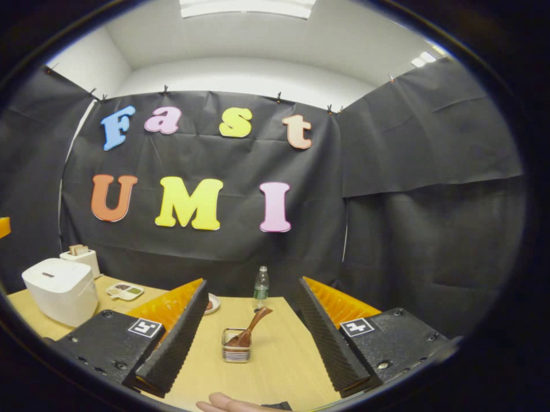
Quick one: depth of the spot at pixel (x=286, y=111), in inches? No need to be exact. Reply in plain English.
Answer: Roughly 47 inches.
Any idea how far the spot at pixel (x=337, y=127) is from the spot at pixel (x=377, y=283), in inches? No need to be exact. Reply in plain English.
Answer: Around 48 inches, point to point.
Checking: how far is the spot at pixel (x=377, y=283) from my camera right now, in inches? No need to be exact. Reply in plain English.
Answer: 30 inches, roughly.
